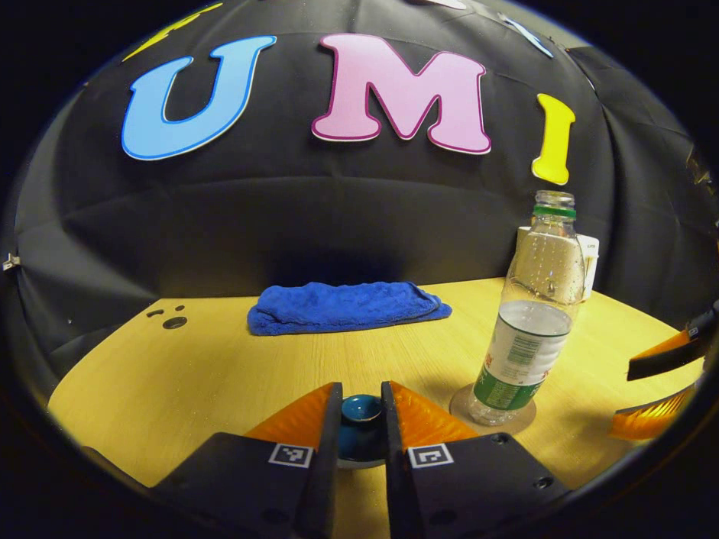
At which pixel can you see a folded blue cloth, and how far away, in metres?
[344, 305], 0.426 metres

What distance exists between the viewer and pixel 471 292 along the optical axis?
0.494 metres

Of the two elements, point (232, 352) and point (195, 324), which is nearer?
point (232, 352)

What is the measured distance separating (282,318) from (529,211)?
2.000 ft

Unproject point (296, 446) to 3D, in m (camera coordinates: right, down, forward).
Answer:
(-0.023, 0.074, 0.065)

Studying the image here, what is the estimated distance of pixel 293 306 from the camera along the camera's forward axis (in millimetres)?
409

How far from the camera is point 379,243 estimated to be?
1.513 ft

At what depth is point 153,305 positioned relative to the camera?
1.382ft

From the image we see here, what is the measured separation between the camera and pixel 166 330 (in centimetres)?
32.3

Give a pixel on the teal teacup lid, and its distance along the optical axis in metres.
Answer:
[361,417], 0.106 metres

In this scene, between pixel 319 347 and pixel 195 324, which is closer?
pixel 319 347

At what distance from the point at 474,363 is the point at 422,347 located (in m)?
0.079

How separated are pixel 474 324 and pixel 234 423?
1.239 ft

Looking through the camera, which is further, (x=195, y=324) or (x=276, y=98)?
(x=195, y=324)

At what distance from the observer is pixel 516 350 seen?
0.132 m

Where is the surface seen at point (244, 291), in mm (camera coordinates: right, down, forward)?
(-246, 53, 478)

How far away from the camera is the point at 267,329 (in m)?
0.348

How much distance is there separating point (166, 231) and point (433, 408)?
20.63 inches

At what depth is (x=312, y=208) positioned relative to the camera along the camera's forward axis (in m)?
0.403
